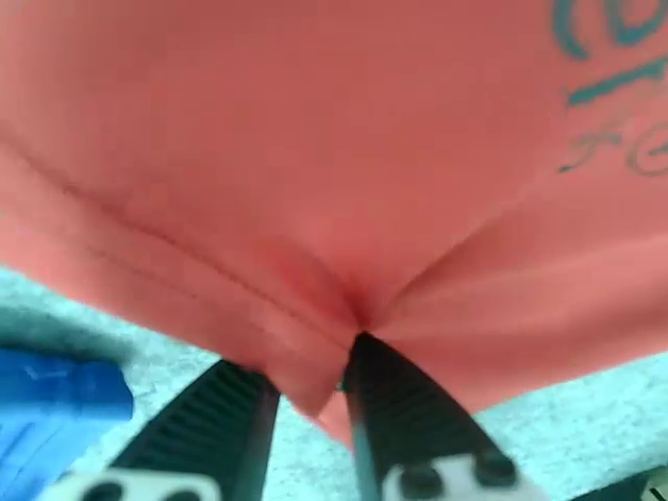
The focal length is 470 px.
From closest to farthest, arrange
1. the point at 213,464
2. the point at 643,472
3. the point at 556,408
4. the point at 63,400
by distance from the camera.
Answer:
the point at 213,464 < the point at 63,400 < the point at 556,408 < the point at 643,472

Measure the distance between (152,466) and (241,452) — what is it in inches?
0.59

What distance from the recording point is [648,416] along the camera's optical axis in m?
0.182

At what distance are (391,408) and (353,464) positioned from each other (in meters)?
0.110

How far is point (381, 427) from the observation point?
0.090 metres

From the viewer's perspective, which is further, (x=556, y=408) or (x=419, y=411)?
(x=556, y=408)

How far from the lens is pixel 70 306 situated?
0.104m

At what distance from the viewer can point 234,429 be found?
91 mm

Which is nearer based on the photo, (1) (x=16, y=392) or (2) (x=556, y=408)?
(1) (x=16, y=392)

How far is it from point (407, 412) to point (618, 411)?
12.8 centimetres

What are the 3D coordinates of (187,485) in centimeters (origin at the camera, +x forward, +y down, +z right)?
(7.6, 3.8, -2.3)

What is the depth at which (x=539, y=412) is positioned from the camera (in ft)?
0.567

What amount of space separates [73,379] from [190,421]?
3.5 centimetres

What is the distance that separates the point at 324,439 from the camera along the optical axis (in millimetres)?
169

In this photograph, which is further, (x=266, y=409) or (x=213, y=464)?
(x=266, y=409)

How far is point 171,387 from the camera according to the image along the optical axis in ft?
0.429

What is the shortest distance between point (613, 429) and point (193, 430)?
0.174 meters

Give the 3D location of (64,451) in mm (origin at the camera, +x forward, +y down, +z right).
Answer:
(113, 48, -64)

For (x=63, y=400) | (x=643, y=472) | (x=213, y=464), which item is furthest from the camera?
(x=643, y=472)

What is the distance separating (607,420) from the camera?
0.181 meters

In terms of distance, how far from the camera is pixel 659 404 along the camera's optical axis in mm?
176

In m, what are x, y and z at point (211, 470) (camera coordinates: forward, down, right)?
(0.081, 0.037, -0.021)
